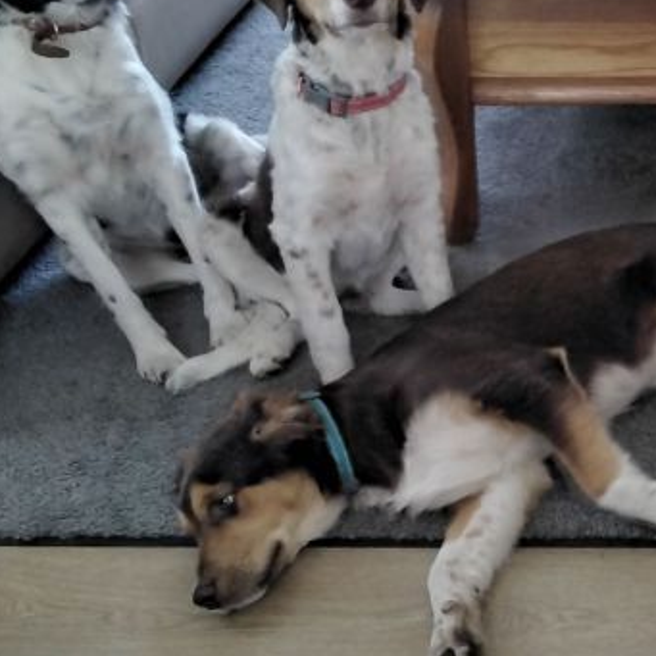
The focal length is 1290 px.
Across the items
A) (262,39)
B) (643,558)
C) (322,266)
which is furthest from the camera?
(262,39)

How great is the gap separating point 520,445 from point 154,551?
1.62 ft

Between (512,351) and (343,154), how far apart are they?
1.42ft

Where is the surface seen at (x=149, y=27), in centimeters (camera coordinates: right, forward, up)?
(-37, 267, 62)

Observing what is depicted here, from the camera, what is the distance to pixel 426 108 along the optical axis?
1903mm

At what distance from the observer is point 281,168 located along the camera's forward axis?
1.90m

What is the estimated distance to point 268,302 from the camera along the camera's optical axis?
2.11 meters

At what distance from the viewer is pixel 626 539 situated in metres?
1.57

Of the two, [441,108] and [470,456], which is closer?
[470,456]

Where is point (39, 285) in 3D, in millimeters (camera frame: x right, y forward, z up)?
(-527, 2364, 77)

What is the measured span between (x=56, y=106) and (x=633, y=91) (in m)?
0.93

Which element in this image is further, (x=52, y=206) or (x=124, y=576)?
(x=52, y=206)

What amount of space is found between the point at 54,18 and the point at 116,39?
11cm

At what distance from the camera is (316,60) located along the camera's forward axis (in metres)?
1.85

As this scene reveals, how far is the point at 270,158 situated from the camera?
6.46 feet

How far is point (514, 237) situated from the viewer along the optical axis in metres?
2.27

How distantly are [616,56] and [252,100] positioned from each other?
1.02 metres

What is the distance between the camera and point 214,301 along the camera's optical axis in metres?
2.15

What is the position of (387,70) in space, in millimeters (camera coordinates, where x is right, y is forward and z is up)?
(86, 1855, 372)

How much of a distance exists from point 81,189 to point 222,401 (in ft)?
1.41

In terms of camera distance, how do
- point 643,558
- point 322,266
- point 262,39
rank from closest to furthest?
point 643,558 → point 322,266 → point 262,39

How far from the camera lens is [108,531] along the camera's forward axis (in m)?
1.73

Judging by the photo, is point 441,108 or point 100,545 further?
point 441,108
